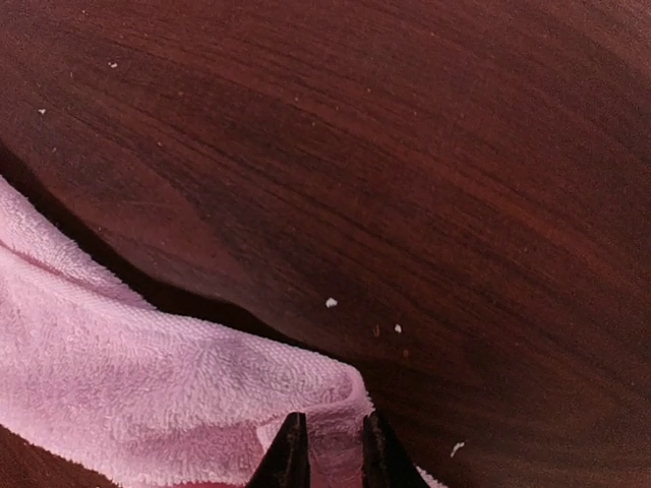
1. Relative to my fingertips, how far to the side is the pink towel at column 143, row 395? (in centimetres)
6.4 cm to the left
